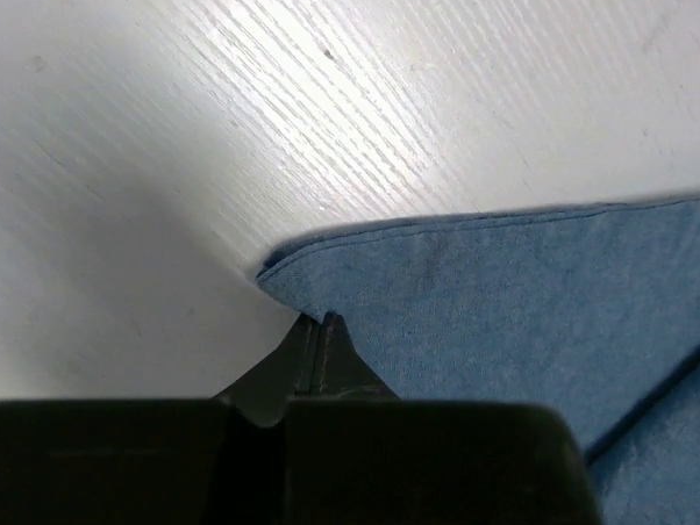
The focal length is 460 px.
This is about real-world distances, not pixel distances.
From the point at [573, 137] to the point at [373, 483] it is 15.8 centimeters.
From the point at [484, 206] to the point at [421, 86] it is 4.5 centimeters.
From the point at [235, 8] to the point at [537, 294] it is 13.6 centimeters.
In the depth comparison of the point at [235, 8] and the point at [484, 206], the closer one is the point at [235, 8].
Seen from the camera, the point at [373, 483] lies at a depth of 3.0 centimeters.
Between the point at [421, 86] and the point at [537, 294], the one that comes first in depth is the point at [421, 86].
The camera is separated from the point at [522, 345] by 17.3 centimeters.
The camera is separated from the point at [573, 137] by 15.7 centimeters.
